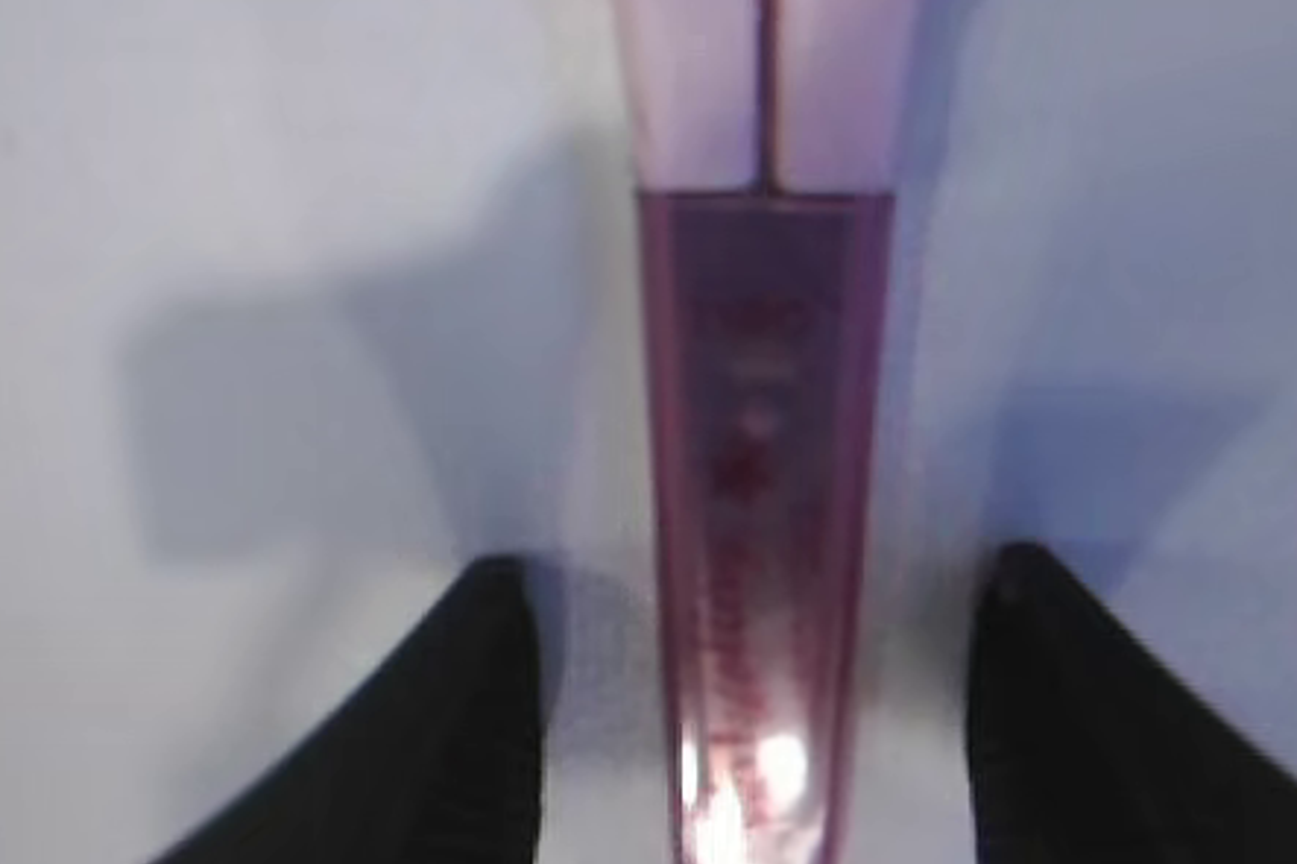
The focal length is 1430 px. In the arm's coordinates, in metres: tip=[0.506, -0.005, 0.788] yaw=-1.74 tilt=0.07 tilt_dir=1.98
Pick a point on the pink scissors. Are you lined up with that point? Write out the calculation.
Pink scissors: at (762, 232)
Spot straight below the gripper: (748, 594)
Error right in the image ≈ 0.001 m
Error up in the image ≈ 0.036 m
Image right, in the arm's axes = (cos(yaw), sin(yaw)) = (cos(-1.74), sin(-1.74)) = (-0.168, -0.986)
Image up, in the arm's axes = (-sin(yaw), cos(yaw)) = (0.986, -0.168)
Move = error right × image right + error up × image up = 0.001 × (-0.168, -0.986) + 0.036 × (0.986, -0.168) = (0.035, -0.007) m
New position = tip + move = (0.506, -0.005) + (0.035, -0.007) = (0.541, -0.012) m
Distance to move = √(0.035² + (-0.007)²) = 0.036 m
Lined up (within 0.02 m)? 0.036 ≥ 0.02, so no
